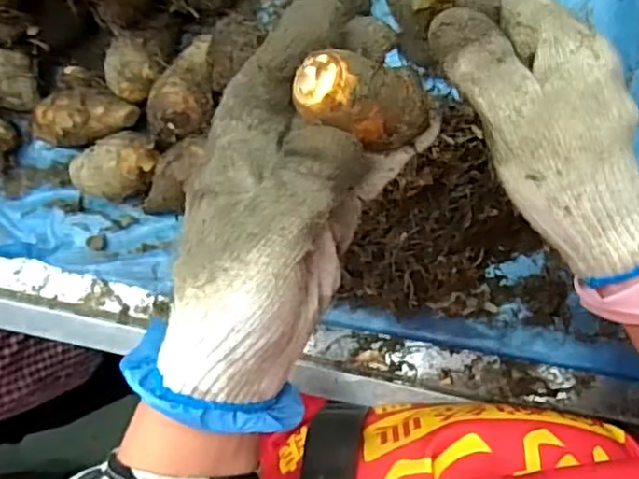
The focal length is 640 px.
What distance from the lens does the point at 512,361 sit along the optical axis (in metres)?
0.42

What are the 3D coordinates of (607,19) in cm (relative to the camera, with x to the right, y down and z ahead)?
(20.1, -15.4, 40.9)

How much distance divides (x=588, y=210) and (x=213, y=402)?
17.7cm

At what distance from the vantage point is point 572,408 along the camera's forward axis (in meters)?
0.41

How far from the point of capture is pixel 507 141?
0.25 m

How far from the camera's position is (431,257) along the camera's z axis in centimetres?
41.2

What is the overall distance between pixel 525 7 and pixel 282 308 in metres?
0.16

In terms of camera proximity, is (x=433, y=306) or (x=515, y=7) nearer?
(x=515, y=7)

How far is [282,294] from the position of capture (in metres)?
0.27

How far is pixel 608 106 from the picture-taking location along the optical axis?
0.785 ft

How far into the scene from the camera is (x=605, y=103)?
0.782ft

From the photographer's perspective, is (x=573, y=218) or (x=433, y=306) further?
(x=433, y=306)

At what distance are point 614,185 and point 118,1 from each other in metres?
0.32

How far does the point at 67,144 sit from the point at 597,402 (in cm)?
39.7

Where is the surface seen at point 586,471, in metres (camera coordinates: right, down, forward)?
(0.100, 0.087, 0.228)

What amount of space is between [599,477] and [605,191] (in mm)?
110

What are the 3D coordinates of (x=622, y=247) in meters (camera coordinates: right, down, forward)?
(0.127, 0.004, 0.249)

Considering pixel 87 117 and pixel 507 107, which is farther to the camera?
pixel 87 117

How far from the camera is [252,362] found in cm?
28.0

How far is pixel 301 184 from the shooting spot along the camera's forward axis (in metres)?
0.27

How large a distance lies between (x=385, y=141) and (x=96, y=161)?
0.800ft
